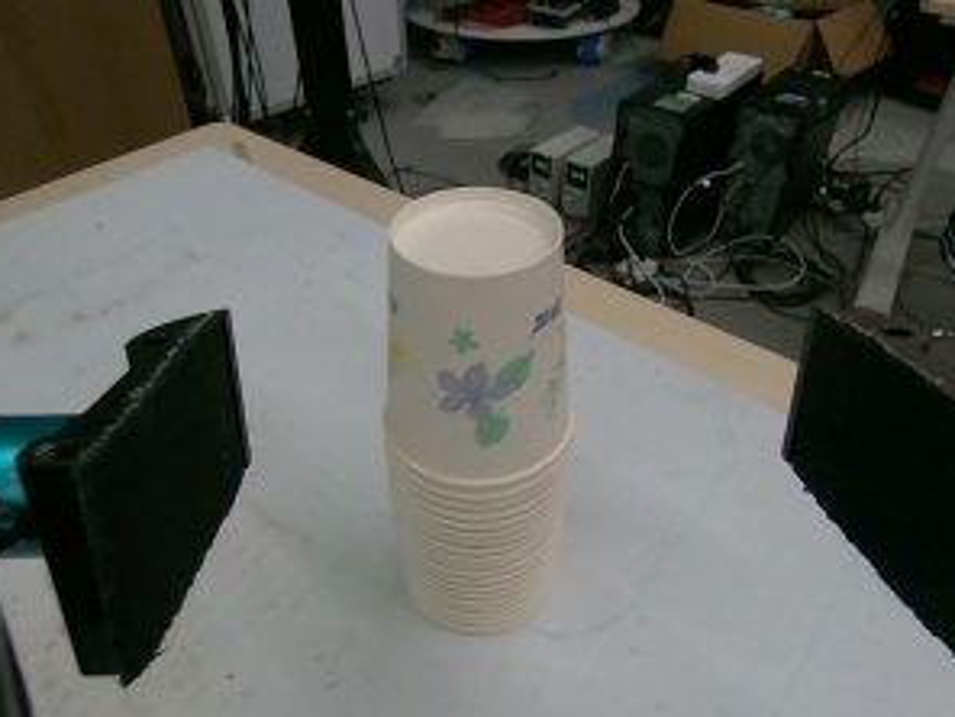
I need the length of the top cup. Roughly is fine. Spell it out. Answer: ninety-five millimetres
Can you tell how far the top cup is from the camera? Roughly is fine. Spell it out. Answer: two hundred twenty-two millimetres
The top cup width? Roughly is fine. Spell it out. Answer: fifty-three millimetres
